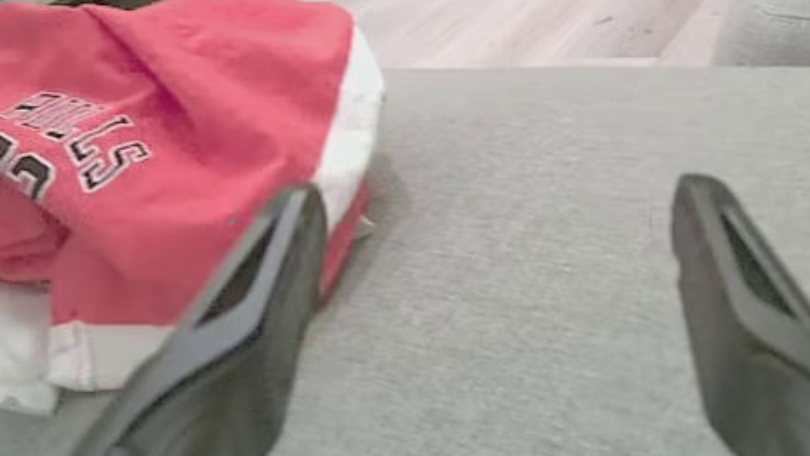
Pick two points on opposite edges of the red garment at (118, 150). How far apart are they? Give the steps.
Actual size ≈ 13.0 cm
Edges: (79, 387), (142, 10)
Size in pixels = √((142 - 79)² + (387 - 10)²) = 382 px
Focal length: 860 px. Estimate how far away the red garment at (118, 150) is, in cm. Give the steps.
Distance = focal length · actual size / size in pixels = 860 · 13.0 / 382 = 29.3 cm
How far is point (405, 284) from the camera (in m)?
0.284
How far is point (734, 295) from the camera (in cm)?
8.5
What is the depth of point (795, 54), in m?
0.519
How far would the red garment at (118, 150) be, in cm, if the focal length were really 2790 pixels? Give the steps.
Distance = focal length · actual size / size in pixels = 2790 · 13.0 / 382 = 94.9 cm
